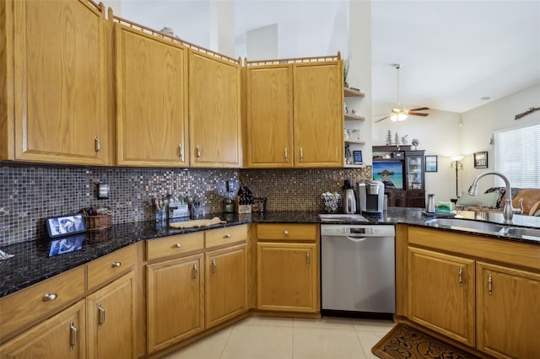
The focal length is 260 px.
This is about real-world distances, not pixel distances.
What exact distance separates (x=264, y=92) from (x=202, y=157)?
36.7 inches

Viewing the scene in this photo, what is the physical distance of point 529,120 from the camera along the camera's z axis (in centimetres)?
512

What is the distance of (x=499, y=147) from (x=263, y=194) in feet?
20.2

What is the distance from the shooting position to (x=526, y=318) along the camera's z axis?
1.54 meters

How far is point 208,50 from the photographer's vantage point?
7.70 feet

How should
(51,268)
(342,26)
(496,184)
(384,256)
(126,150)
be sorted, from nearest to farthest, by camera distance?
1. (51,268)
2. (126,150)
3. (384,256)
4. (342,26)
5. (496,184)

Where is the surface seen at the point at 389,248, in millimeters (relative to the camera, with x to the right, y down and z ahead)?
(1021, 588, 2205)

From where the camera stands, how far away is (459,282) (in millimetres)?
1835

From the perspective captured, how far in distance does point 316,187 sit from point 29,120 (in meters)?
2.39

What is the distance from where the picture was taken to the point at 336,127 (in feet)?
8.41

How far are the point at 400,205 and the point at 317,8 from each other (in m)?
5.13

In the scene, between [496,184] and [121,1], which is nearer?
[121,1]

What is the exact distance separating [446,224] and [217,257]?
206cm

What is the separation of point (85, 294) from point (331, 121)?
90.5 inches

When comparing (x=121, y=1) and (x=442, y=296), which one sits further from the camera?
(x=121, y=1)

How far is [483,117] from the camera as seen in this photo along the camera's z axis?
21.0ft

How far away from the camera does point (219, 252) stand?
2098 millimetres

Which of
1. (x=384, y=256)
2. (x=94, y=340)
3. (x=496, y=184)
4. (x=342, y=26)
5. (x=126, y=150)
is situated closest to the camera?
(x=94, y=340)

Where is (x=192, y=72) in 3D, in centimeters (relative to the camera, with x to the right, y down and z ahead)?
(-66, -92, 221)

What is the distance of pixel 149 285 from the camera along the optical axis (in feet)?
5.72

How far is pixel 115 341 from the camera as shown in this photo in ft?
4.81

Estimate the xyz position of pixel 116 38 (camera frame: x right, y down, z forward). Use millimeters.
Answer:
(-1083, -1000, 1824)
